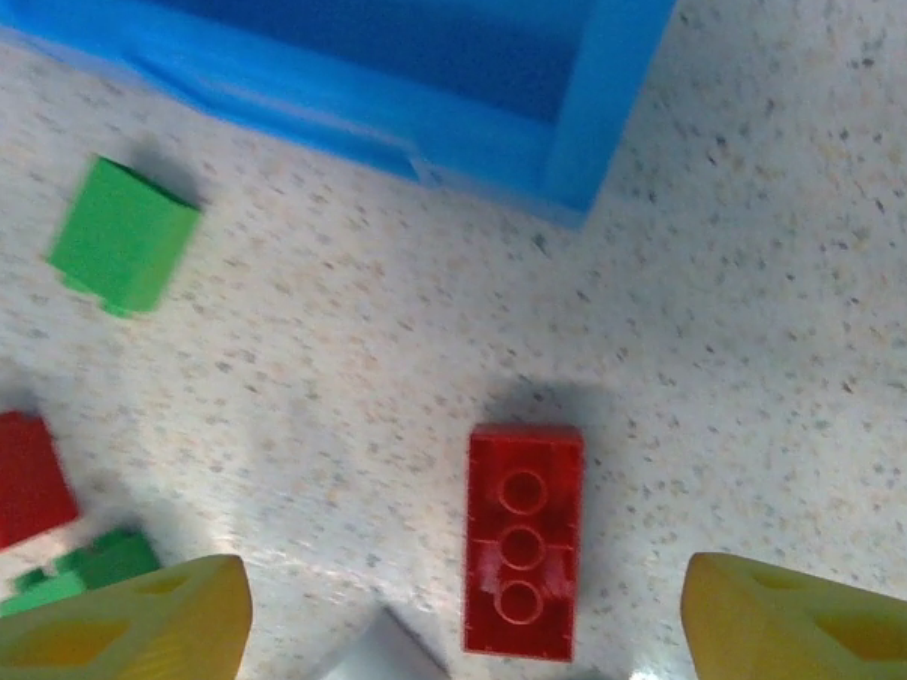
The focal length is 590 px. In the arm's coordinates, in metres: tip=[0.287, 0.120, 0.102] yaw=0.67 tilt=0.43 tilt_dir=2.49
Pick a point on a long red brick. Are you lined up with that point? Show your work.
Long red brick: pixel (522, 540)
Spot straight below the gripper: (494, 475)
Error right in the picture ≈ 0.008 m
Error up in the picture ≈ -0.019 m
Picture right, in the arm's axes = (cos(yaw), sin(yaw)) = (cos(0.67), sin(0.67)) = (0.784, 0.621)
Picture up, in the arm's axes = (-sin(yaw), cos(yaw)) = (-0.621, 0.784)
Move = error right * picture right + error up * picture up = 0.008 * (0.784, 0.621) + (-0.019) * (-0.621, 0.784) = (0.018, -0.010) m
Target = tip + move = (0.287, 0.120) + (0.018, -0.010) = (0.305, 0.110) m
Distance to move = sqrt(0.018^2 + (-0.010)^2) = 0.021 m
Lined up (within 0.02 m)? 0.021 >= 0.02, so no
